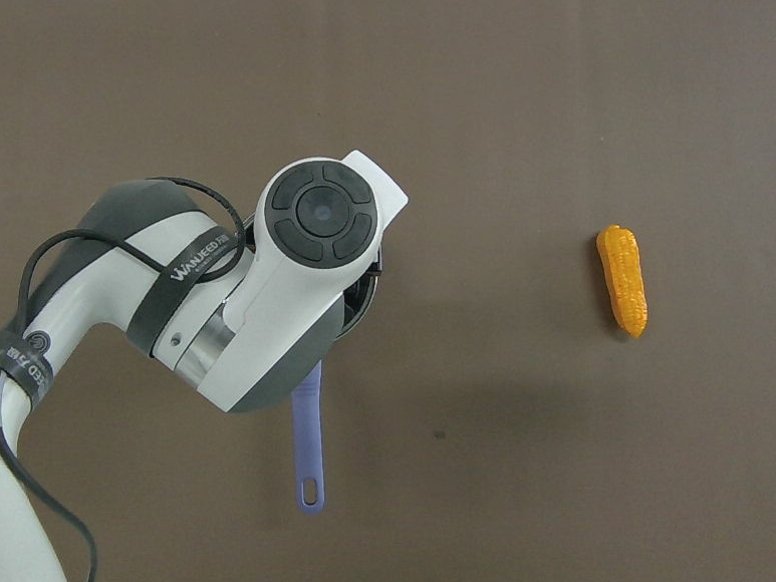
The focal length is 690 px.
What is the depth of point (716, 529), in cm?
84.3
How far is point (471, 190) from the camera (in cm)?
89.3
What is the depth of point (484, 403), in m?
0.855
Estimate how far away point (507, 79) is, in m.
0.919
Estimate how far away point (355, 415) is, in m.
0.850
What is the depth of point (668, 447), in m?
0.853
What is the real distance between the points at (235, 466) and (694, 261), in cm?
63.7
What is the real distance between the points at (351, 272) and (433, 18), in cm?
61.9
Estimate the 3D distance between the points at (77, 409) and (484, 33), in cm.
71.6
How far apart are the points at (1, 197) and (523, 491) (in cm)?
75.4
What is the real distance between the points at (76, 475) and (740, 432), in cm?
82.0
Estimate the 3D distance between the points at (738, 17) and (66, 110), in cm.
90.5
